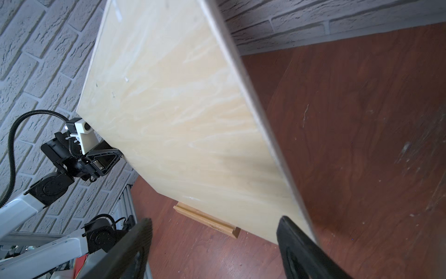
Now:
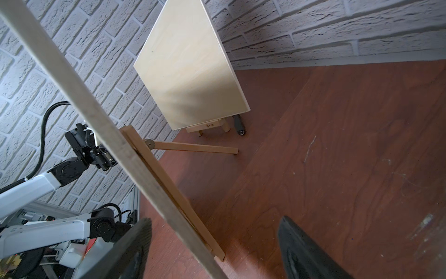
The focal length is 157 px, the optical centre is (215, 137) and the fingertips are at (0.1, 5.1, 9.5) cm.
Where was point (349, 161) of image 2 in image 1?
[341, 118]
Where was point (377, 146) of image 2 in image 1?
[360, 102]
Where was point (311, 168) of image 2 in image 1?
[310, 131]
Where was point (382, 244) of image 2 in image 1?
[379, 172]
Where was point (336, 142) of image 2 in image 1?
[327, 106]
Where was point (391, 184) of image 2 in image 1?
[376, 128]
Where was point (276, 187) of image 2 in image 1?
[282, 154]
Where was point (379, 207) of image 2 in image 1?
[371, 146]
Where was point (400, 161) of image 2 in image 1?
[379, 109]
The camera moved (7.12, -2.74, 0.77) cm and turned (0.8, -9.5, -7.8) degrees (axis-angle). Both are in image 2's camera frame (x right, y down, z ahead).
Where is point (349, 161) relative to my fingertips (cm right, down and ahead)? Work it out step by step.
Same point in image 1: (341, 118)
Lens distortion: small
Corrected for the turn = (341, 118) rotated by (-0.8, 9.5, 7.8) degrees = (392, 139)
Disparity in x = 392 - 349 = 43 px
Pixels from centre = 392 - 215 = 177 px
Depth = (focal length × move right - pixels from centre × move ahead) / disparity = (157 × 7.12 - 177 × 0.77) / 43 = (1117.84 - 136.29) / 43 = 981.55 / 43 = 22.8 cm
Right of the camera ≈ 19.6 cm
Down from the camera ≈ 3.3 cm
From the fingertips = (right, down, depth) - fingertips = (19.6, 3.3, 22.8) - (0.1, 5.1, 9.5) = (19.5, -1.8, 13.3) cm
Between the fingers? no
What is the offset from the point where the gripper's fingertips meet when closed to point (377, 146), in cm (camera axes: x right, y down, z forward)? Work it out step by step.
Same point in image 1: (360, 102)
Lens distortion: small
Corrected for the turn = (360, 102) rotated by (-0.8, 9.5, 7.8) degrees = (421, 123)
Disparity in x = 421 - 377 = 44 px
Pixels from centre = 421 - 215 = 206 px
Depth = (focal length × move right - pixels from centre × move ahead) / disparity = (157 × 7.12 - 206 × 0.77) / 44 = (1117.84 - 158.62) / 44 = 959.22 / 44 = 21.8 cm
Right of the camera ≈ 22.7 cm
Down from the camera ≈ 1.2 cm
From the fingertips = (right, down, depth) - fingertips = (22.7, 1.2, 21.8) - (0.1, 5.1, 9.5) = (22.6, -3.9, 12.3) cm
Between the fingers? no
